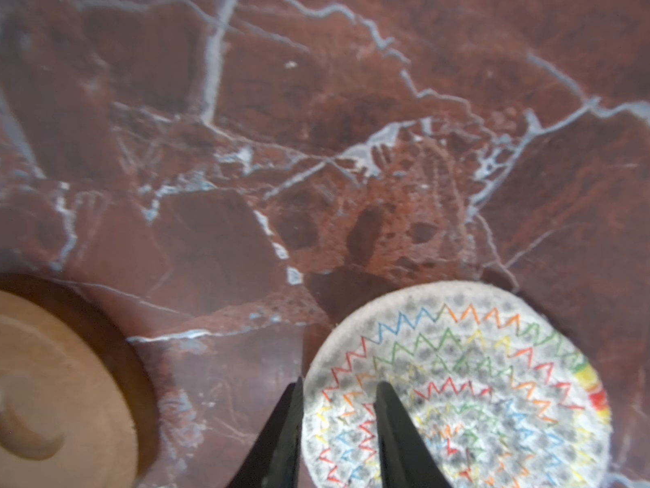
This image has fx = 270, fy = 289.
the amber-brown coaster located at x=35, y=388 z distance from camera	0.115 metres.
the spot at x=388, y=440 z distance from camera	0.073 metres.
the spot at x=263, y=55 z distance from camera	0.084 metres.
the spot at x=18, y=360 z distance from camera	0.112 metres.
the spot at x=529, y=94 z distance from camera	0.075 metres.
